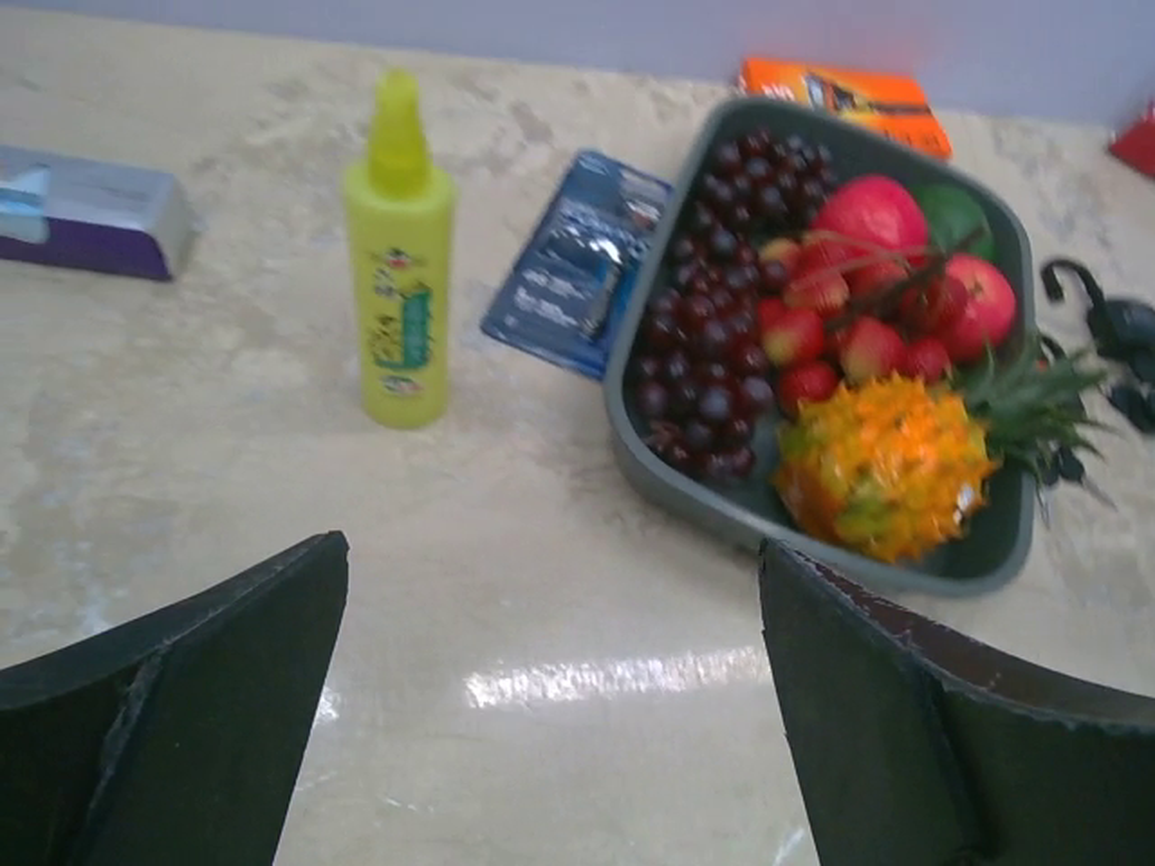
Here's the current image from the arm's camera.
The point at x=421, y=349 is 3.0 inches above the table.
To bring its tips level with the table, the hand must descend 9.0 inches.
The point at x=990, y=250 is 2.2 inches above the table.
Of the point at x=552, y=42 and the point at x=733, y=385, the point at x=552, y=42 is lower.
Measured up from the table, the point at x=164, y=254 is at 0.9 inches.
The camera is 14.6 inches above the table.
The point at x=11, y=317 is 0.0 inches above the table.
